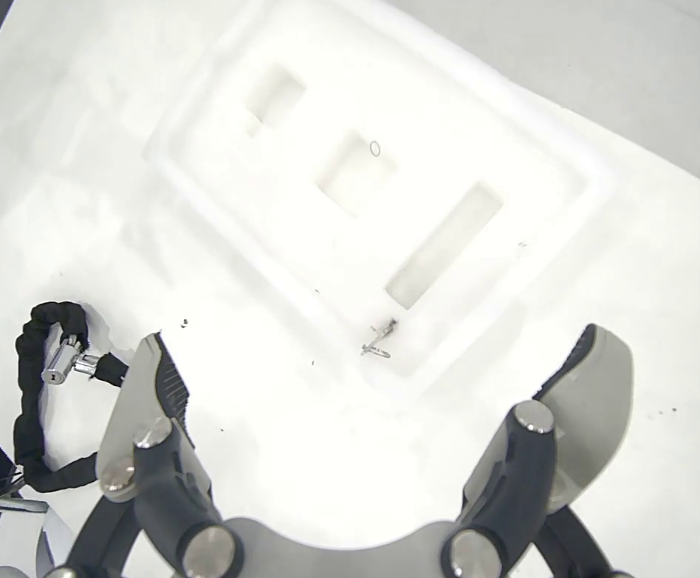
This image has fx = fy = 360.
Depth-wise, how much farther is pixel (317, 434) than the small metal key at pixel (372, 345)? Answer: Around 5.0 cm, I think.
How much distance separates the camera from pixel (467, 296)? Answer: 23.1 cm from the camera.
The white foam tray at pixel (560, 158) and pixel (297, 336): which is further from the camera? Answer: pixel (297, 336)
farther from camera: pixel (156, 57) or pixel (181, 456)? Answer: Pixel (156, 57) is deeper.
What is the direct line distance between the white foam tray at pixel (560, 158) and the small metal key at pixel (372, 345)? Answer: Best guess: 17.0 cm.
